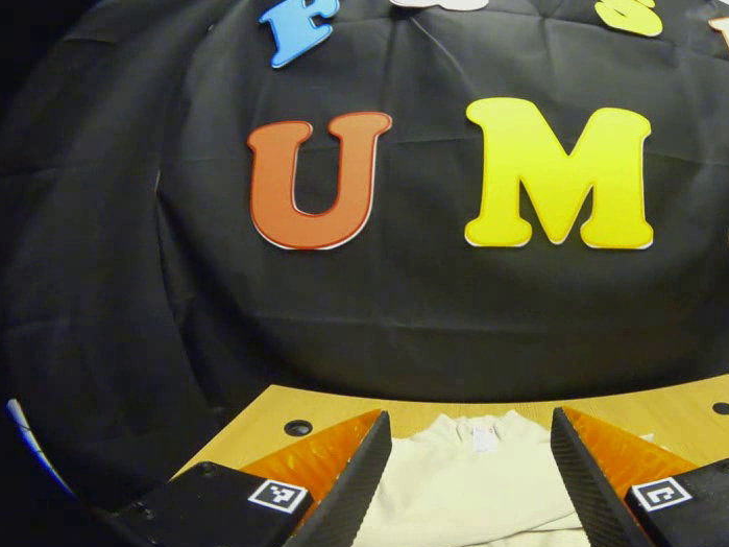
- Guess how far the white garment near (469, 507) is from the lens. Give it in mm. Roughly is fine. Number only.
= 291
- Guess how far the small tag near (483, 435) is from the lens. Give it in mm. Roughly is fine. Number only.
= 454
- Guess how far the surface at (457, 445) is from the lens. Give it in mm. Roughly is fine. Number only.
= 436
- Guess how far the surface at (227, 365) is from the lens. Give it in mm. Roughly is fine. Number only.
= 754
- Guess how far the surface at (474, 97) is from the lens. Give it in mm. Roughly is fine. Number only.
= 502
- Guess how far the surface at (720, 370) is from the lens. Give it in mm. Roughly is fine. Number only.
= 399
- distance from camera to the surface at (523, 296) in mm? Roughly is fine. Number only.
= 527
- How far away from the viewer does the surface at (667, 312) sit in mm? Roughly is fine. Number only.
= 433
